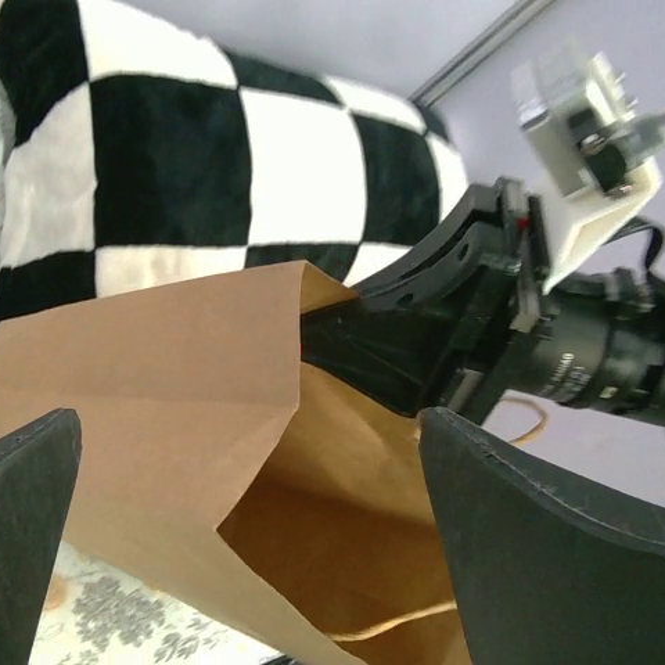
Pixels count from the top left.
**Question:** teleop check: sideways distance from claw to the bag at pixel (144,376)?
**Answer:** Maybe 5 cm left.

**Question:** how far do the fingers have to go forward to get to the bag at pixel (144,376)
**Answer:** 8 cm ahead.

